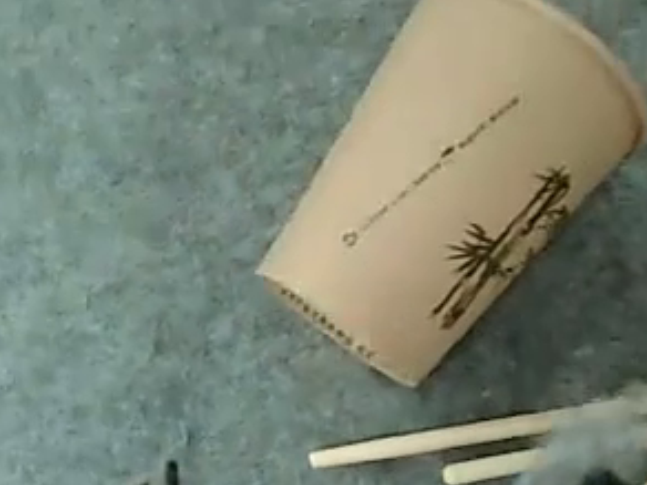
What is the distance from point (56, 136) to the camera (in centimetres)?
33.3

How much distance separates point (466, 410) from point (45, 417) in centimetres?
12.5

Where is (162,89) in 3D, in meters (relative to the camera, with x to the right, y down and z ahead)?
(-0.053, -0.050, 0.334)

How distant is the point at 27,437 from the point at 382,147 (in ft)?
0.455

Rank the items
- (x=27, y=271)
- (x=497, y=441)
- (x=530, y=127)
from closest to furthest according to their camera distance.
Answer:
(x=530, y=127)
(x=497, y=441)
(x=27, y=271)

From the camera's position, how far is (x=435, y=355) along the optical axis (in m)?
0.258

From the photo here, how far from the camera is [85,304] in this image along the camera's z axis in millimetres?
308

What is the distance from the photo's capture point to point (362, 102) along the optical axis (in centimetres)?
26.9

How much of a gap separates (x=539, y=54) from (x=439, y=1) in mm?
33

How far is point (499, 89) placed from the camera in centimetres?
24.5

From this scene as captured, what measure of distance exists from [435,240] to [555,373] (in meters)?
0.067

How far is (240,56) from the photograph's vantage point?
1.106ft

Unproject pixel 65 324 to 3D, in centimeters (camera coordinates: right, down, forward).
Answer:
(-8.0, 2.5, 30.6)

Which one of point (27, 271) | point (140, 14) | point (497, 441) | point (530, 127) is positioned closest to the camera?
point (530, 127)

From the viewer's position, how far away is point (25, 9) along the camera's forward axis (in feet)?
1.162

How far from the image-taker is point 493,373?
0.942 ft

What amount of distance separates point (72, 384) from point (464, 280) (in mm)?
126

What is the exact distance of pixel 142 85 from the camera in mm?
335

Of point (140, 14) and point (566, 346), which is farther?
point (140, 14)

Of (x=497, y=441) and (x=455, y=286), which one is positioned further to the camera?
(x=497, y=441)

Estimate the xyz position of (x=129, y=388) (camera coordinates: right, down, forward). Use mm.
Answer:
(-58, 44, 296)

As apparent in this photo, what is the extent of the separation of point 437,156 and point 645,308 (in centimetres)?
8.8

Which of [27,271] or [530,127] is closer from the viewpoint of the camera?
[530,127]
